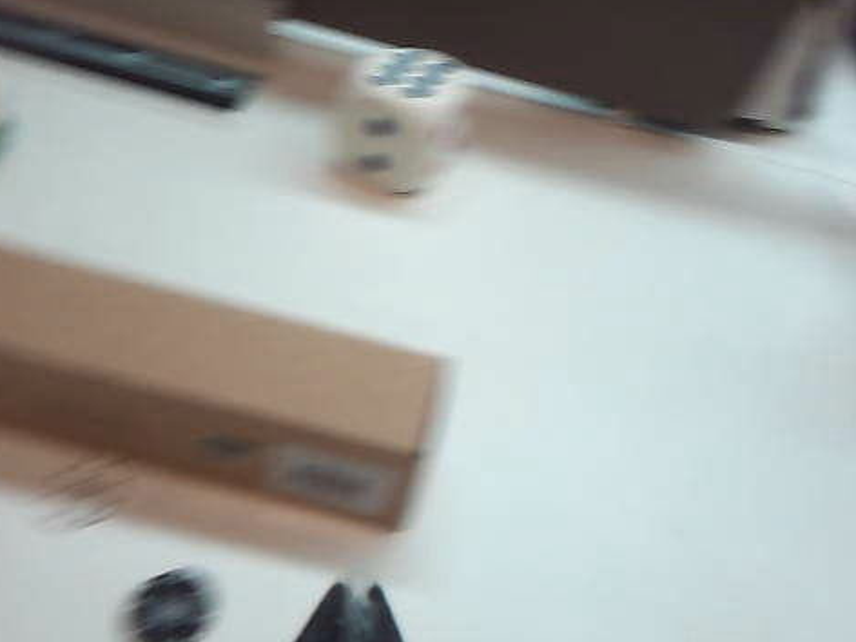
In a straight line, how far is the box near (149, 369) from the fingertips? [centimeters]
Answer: 33.0 centimeters
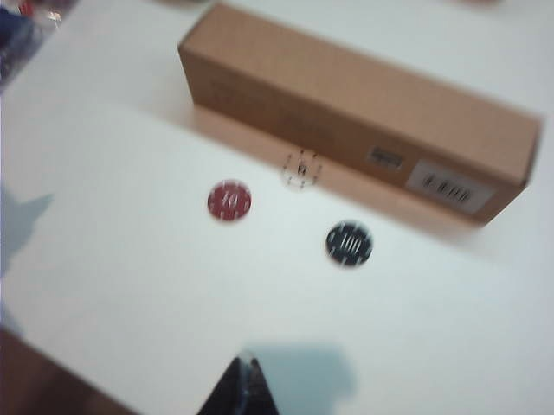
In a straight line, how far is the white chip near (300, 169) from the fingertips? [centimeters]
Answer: 27.3 centimeters
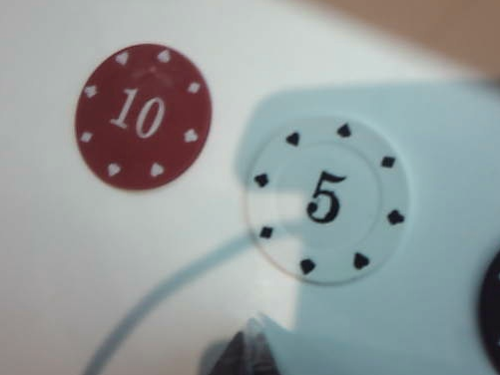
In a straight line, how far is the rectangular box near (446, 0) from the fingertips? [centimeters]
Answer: 8.7 centimeters
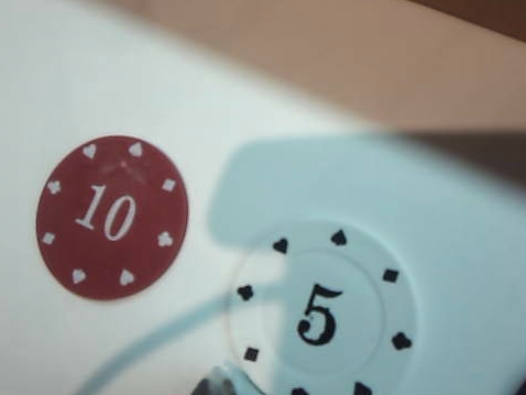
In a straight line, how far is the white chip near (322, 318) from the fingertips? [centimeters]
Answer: 2.5 centimeters
